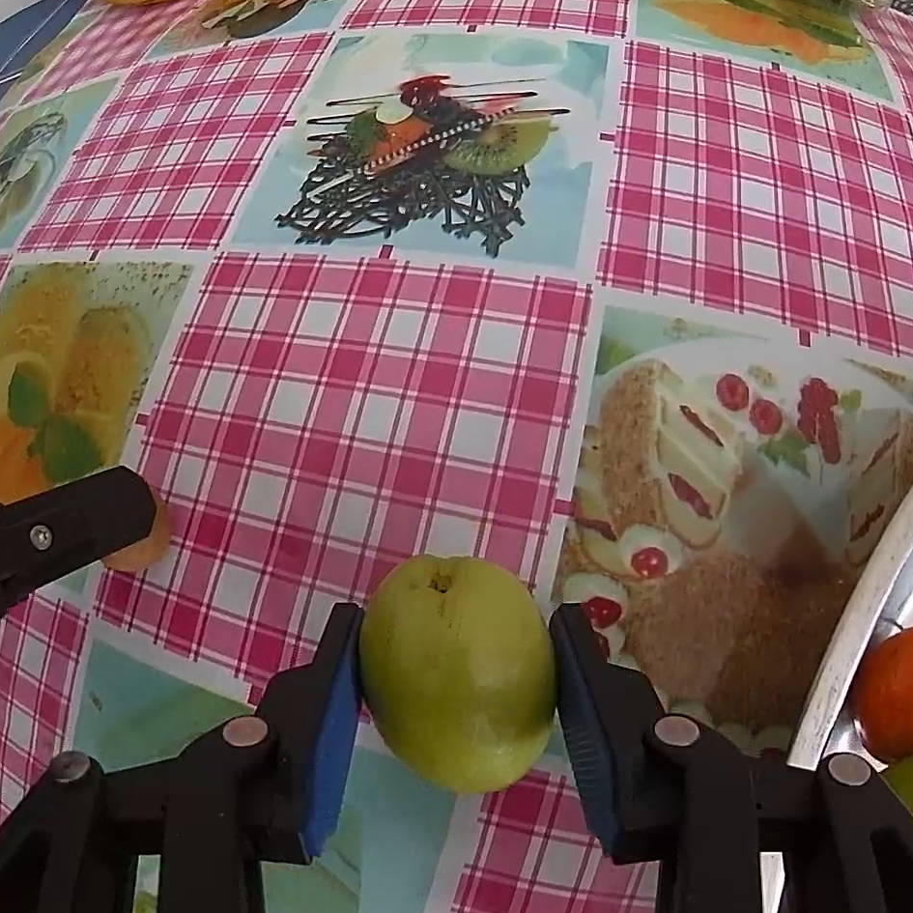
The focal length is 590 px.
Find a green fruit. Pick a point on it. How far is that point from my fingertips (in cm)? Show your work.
Where the fingertips would meet: pixel (457, 632), depth ≈ 12.9 cm
Green fruit: pixel (457, 674), depth ≈ 9.3 cm
Ahead = object depth − fingertip depth = 9.3 − 12.9 = -3.6 cm
Right of the fingertips ≈ 0.0 cm
Down from the fingertips ≈ -0.3 cm
Distance = √(ahead² + right² + down²) = √((-3.6)² + 0.0² + (-0.3)²) = 3.6 cm
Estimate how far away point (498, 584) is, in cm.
10.2
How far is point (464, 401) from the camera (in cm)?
15.5
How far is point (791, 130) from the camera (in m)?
0.164
